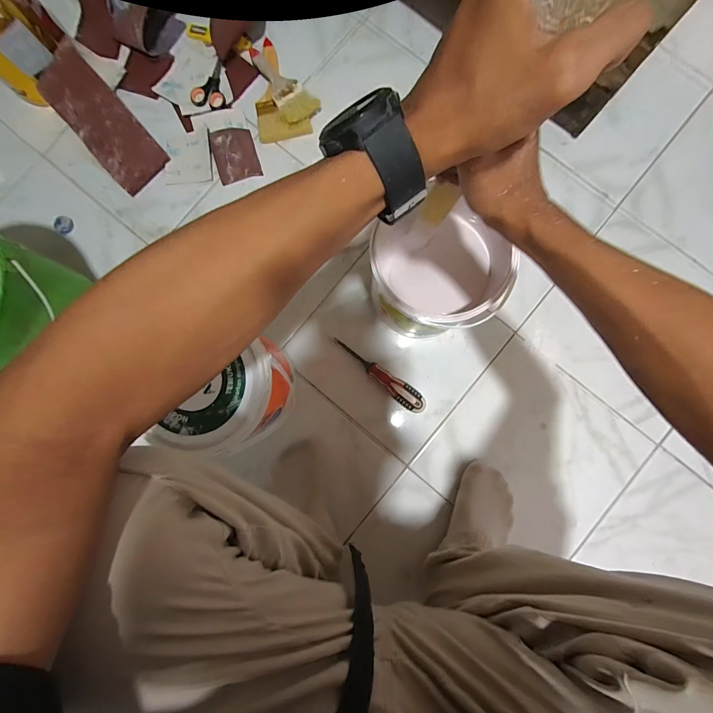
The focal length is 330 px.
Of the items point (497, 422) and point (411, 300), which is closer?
point (411, 300)

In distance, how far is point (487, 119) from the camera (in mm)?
171

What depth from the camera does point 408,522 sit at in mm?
570

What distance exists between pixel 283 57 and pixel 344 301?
1.690 ft

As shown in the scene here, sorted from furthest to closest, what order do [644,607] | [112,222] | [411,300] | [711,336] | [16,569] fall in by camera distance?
[112,222] > [411,300] > [644,607] > [711,336] > [16,569]

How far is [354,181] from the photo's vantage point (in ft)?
0.570

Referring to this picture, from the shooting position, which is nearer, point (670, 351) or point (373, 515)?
point (670, 351)

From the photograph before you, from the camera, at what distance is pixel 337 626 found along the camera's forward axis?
12.45 inches

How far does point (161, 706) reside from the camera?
192 mm

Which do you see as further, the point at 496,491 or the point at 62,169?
the point at 62,169

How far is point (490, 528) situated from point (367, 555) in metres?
0.208

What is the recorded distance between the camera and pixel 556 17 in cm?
14.8

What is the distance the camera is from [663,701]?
0.175 m

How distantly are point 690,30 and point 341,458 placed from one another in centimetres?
105.1

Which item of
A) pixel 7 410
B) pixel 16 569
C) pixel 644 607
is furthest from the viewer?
pixel 644 607

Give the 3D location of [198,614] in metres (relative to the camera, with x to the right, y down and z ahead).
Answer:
(-0.092, 0.151, 0.194)

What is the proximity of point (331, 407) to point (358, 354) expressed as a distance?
105 millimetres

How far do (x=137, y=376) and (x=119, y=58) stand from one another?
864mm

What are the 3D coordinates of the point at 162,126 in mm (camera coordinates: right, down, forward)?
(-372, -441, 639)

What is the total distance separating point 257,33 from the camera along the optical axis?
0.667 m

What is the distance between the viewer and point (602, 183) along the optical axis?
615mm

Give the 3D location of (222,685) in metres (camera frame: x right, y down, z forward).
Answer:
(-0.089, 0.218, 0.221)

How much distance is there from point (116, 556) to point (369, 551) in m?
0.489
